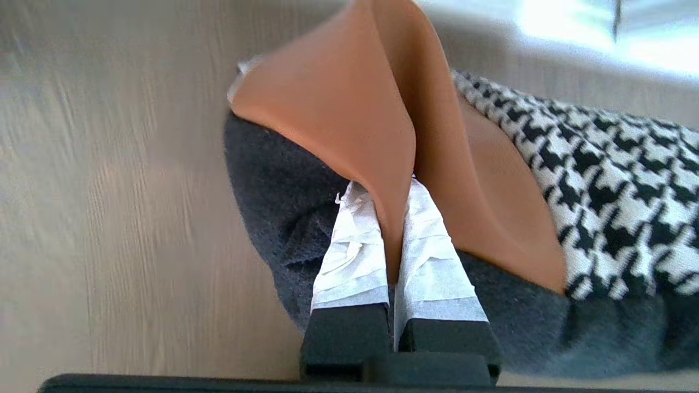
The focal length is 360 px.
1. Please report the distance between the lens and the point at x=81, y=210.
47.5 centimetres.
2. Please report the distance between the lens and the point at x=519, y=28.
61.3 centimetres.
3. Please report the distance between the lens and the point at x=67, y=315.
49.2 centimetres.
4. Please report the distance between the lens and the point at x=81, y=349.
50.5 centimetres.
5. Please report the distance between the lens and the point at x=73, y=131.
45.6 centimetres.
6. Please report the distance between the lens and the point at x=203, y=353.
57.0 centimetres.
